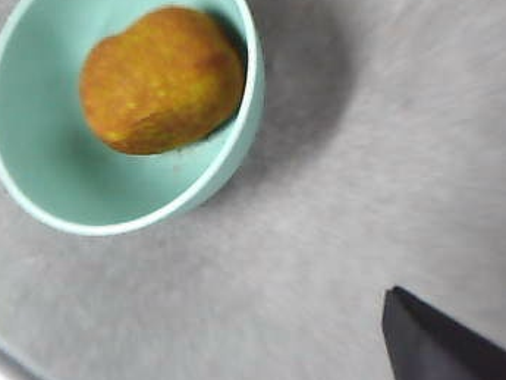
How far must the jaws travel forward to reach the level of the tan fruit (millimeters)? A rough figure will do. Answer in a sentence.
=> That'd be 144 mm.
Forward distance along the tool axis, fingertips to the bowl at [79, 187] (millimeters)? A rough figure will do. Tell me briefly.
=> 152 mm more.
Is the gripper currently to the right of the bowl, so that it must move left? (Y/N)
=> Y
If the end effector should aim straight at the tan fruit, what in-plane move is needed (millimeters)? A rough figure will do. Tell me briefly.
=> Just 9 mm to the left and 5 mm up.
